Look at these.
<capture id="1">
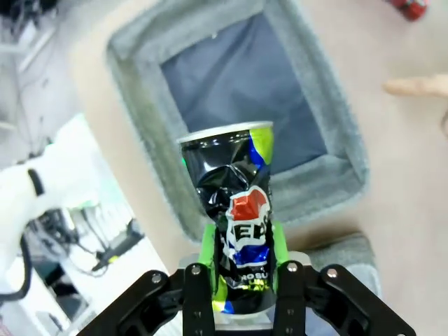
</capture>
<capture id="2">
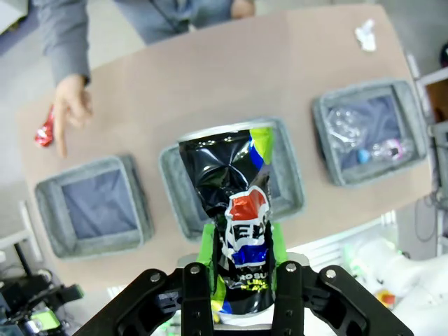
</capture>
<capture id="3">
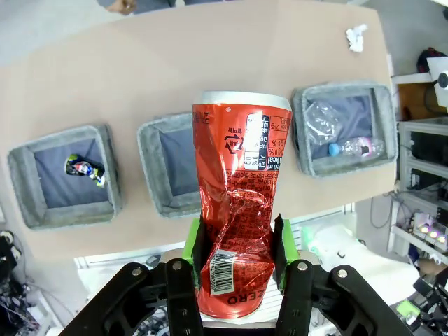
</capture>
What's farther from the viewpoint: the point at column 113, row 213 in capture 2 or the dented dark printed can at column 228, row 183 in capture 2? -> The point at column 113, row 213 in capture 2, by depth.
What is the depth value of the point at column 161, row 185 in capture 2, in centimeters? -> The depth is 62.1 centimeters.
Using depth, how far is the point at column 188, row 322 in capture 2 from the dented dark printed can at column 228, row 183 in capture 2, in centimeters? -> Close to 5.9 centimeters.
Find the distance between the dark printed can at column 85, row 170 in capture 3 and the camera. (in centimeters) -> It's about 53.0 centimeters away.
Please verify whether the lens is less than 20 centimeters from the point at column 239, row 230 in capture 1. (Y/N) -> Y.
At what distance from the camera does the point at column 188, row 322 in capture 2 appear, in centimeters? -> Its depth is about 7.8 centimeters.
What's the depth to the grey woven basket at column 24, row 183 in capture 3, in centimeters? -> Close to 52.5 centimeters.
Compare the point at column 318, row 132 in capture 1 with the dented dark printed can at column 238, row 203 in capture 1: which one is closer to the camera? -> The dented dark printed can at column 238, row 203 in capture 1 sits closer.
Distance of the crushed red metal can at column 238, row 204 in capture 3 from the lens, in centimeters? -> That's 11.9 centimeters.
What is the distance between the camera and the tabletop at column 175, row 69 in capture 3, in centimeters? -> It's about 56.2 centimeters away.
